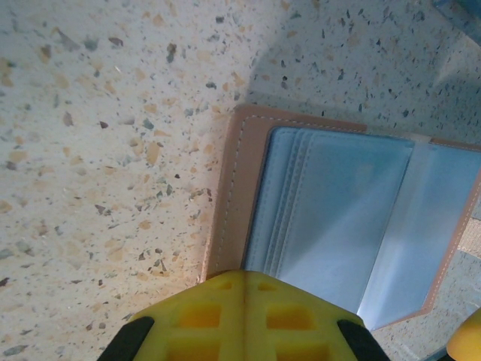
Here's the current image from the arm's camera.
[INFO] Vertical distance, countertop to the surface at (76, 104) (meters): 0.00
